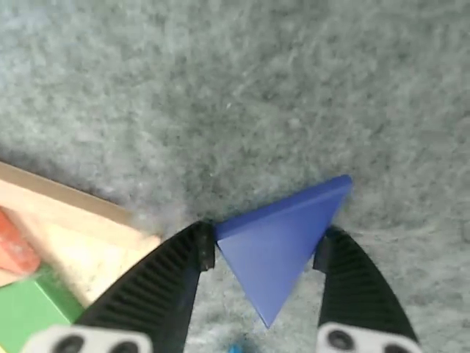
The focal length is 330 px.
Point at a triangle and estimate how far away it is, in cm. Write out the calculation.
Pixel: (283, 235)
Edges: (243, 214), (312, 254)
Apparent span = √((312 - 243)² + (254 - 214)²) = 80 px
True span ≈ 2.9 cm
Depth = focal length × true span / apparent span = 330 × 2.9 / 80 = 12.0 cm
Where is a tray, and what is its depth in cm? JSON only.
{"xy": [59, 192], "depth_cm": 11.4}
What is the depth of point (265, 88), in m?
0.104
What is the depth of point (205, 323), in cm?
14.5
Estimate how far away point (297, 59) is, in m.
0.100
